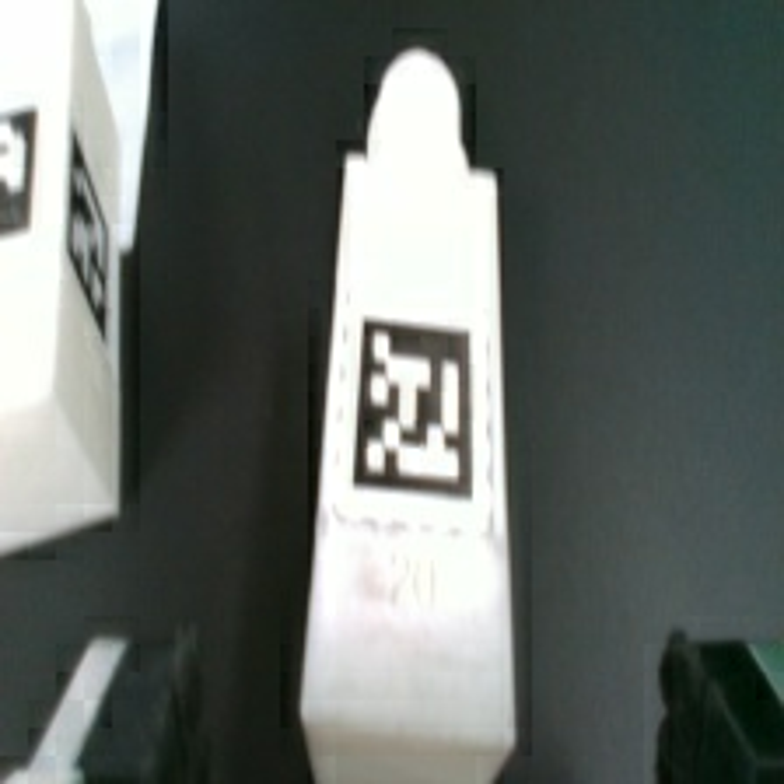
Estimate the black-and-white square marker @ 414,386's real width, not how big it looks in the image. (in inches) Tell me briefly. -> To fit around the black-and-white square marker @ 414,386, the fingers should spread 0.7 in.
